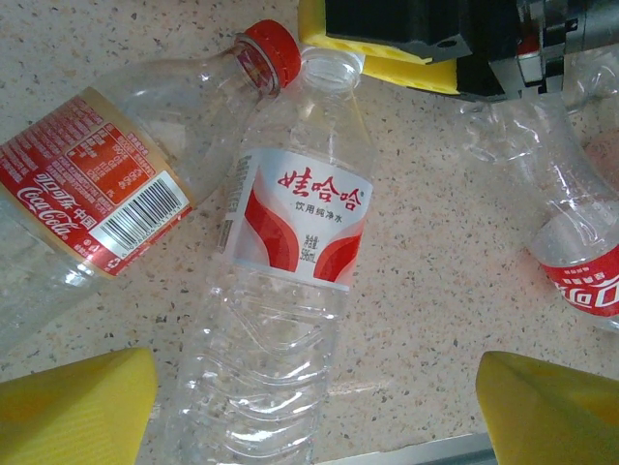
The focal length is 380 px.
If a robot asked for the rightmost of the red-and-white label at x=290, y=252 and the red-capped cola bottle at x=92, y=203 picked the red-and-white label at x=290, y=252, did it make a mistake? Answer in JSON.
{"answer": "no"}
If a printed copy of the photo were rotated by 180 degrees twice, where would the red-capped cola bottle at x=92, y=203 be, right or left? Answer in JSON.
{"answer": "left"}
